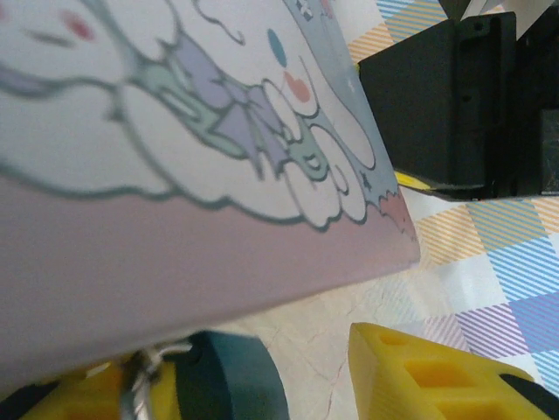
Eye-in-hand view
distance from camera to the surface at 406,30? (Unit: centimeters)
Depth: 59.9cm.
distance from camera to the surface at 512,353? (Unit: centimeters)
Depth: 56.8cm.
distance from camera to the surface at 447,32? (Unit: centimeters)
Depth: 12.0cm.
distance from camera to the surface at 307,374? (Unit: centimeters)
Depth: 16.2cm.
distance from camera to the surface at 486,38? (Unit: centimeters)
Depth: 12.2cm.
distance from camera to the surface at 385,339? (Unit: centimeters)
Depth: 8.0cm.
